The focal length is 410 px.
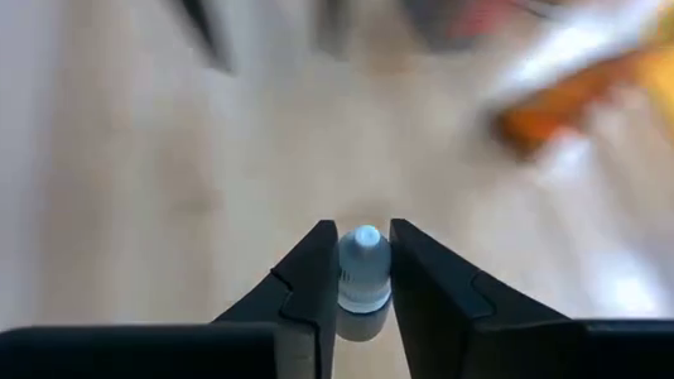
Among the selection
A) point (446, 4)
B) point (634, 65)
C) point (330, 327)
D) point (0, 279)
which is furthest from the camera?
point (446, 4)

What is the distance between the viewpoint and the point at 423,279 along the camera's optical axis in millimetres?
78

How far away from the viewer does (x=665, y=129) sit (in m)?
0.297

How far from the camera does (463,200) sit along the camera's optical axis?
0.229 m

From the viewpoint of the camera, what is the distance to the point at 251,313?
62 millimetres

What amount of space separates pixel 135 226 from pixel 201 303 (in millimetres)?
45

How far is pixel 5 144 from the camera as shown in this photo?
0.180 m

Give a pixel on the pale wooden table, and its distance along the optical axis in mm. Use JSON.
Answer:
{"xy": [96, 174], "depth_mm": 185}

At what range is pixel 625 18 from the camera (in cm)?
35.2

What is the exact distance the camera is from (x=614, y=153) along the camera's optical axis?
275 mm

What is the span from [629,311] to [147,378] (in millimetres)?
262

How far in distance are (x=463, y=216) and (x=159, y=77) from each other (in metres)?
0.179

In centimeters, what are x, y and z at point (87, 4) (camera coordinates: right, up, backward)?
(-14.0, 10.3, -22.2)

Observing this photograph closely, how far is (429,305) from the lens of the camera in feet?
0.250

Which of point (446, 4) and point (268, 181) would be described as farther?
point (446, 4)

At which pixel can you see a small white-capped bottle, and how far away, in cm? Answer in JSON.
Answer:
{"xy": [362, 270], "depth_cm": 9.9}

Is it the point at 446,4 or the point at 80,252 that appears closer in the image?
the point at 80,252

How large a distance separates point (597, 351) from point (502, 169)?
0.733ft

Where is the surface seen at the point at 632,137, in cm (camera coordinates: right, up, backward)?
(20.8, 3.7, -28.7)
